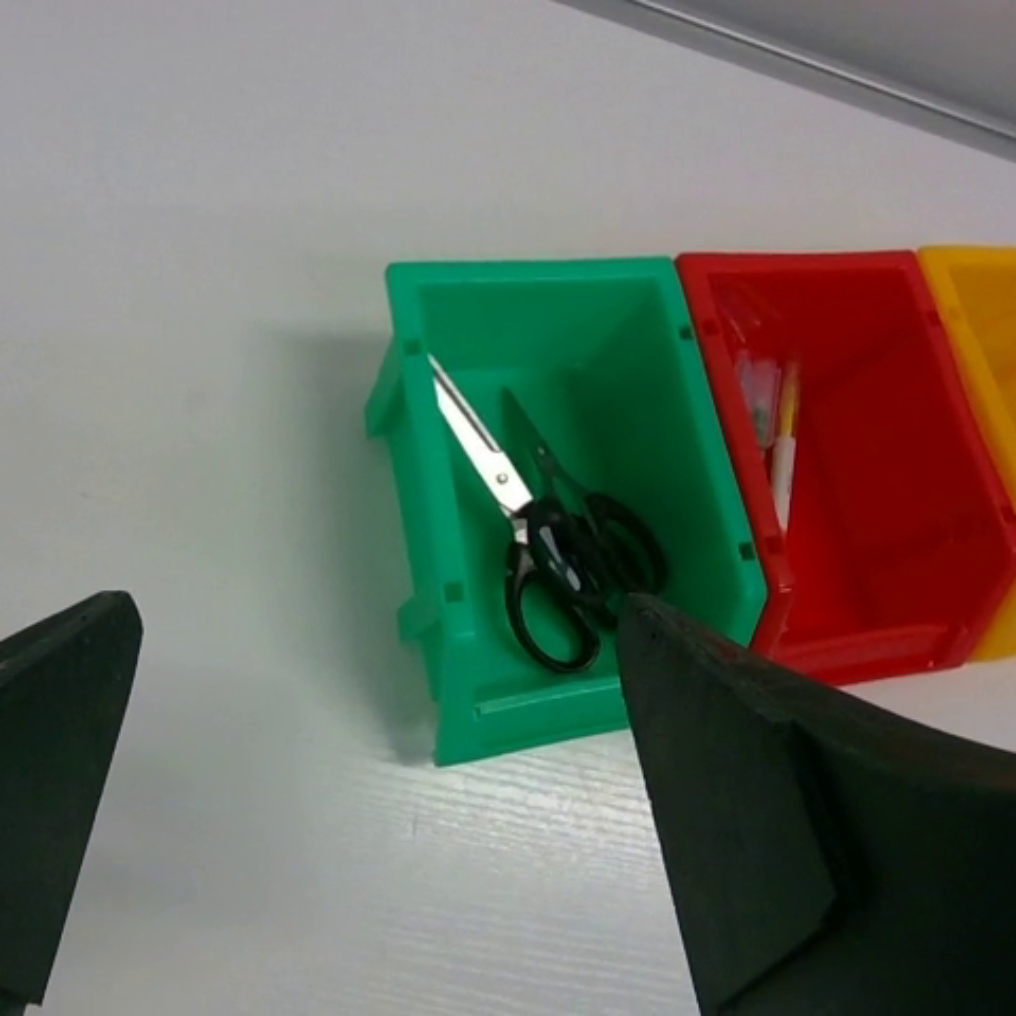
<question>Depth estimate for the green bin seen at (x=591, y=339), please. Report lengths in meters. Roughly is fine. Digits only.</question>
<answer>0.35</answer>
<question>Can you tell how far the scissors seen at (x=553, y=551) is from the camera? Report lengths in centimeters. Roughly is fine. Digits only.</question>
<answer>32</answer>
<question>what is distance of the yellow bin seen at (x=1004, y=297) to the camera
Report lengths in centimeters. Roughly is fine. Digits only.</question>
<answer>38</answer>
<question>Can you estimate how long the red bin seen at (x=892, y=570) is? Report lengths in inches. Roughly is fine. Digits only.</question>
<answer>7</answer>
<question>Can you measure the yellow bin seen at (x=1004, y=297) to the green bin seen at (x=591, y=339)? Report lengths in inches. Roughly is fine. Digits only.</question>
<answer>8</answer>
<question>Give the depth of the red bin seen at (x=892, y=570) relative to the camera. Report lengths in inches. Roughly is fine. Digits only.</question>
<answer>14</answer>
